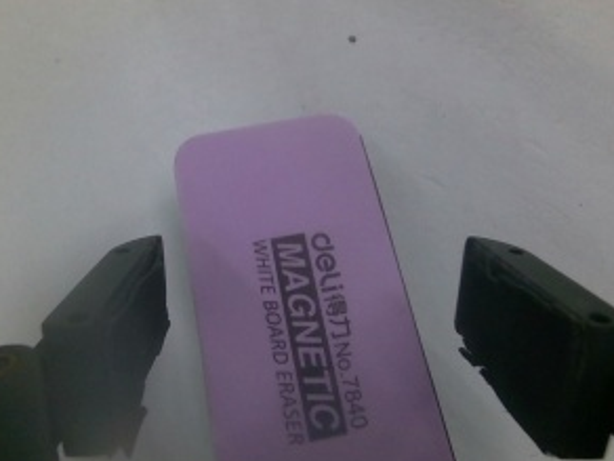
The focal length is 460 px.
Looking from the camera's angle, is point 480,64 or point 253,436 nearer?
point 253,436

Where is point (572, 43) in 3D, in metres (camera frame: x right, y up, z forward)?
(0.099, 0.070, 0.180)

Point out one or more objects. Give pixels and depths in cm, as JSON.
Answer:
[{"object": "purple whiteboard eraser", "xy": [299, 331], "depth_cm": 8.8}]

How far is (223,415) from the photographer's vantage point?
0.083 m

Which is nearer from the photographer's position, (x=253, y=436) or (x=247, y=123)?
(x=253, y=436)

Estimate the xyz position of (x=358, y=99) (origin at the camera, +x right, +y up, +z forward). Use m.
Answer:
(0.018, 0.046, 0.163)

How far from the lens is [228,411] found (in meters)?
0.084

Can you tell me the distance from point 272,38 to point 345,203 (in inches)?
3.38

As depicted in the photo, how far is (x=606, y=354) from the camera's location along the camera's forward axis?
6.9 centimetres

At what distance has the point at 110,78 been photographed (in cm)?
15.7

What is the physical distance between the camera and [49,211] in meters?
0.141

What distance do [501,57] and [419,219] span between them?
0.074 metres

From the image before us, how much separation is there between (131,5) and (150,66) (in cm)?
2.9

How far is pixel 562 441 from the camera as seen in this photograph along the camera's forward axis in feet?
0.235

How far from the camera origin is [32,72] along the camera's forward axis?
0.156m

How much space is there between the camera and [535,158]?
0.162m

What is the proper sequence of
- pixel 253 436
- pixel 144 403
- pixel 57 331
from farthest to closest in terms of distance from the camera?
pixel 144 403 > pixel 253 436 > pixel 57 331
